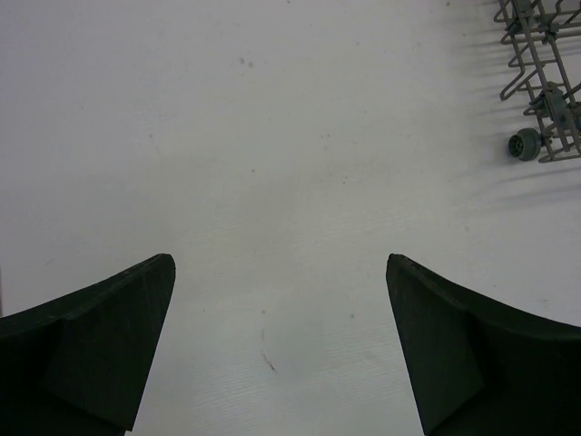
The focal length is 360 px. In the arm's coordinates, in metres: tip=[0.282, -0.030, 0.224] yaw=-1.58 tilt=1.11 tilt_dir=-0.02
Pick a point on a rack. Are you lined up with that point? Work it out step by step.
Rack: at (526, 144)
Spot straight below the gripper: (283, 286)
Error right in the picture ≈ 0.255 m
Error up in the picture ≈ 0.143 m
Picture right, in the arm's axes = (cos(yaw), sin(yaw)) = (cos(-1.58), sin(-1.58)) = (-0.009, -1.000)
Picture up, in the arm's axes = (-sin(yaw), cos(yaw)) = (1.000, -0.009)
Move = error right * picture right + error up * picture up = 0.255 * (-0.009, -1.000) + 0.143 * (1.000, -0.009) = (0.141, -0.256) m
New position = tip + move = (0.282, -0.030) + (0.141, -0.256) = (0.423, -0.286) m
Distance to move = sqrt(0.141^2 + (-0.256)^2) = 0.292 m
Lined up (within 0.02 m)? 0.292 >= 0.02, so no
